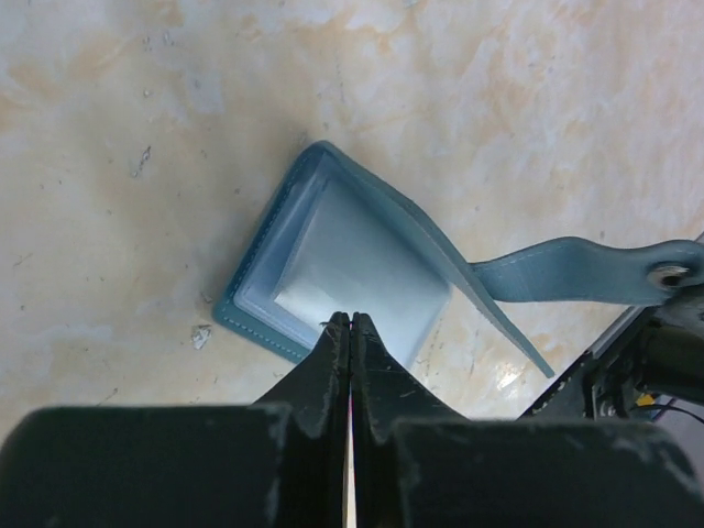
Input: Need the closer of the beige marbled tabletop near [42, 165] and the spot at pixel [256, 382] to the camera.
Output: beige marbled tabletop near [42, 165]
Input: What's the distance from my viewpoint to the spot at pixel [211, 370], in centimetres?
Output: 17.9
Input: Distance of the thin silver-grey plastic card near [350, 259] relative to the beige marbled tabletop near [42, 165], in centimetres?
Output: 11.3
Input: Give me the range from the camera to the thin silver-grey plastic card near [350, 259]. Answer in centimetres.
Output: 20.0
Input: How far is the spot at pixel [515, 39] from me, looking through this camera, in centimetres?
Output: 26.3
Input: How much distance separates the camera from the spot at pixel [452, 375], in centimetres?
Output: 27.2
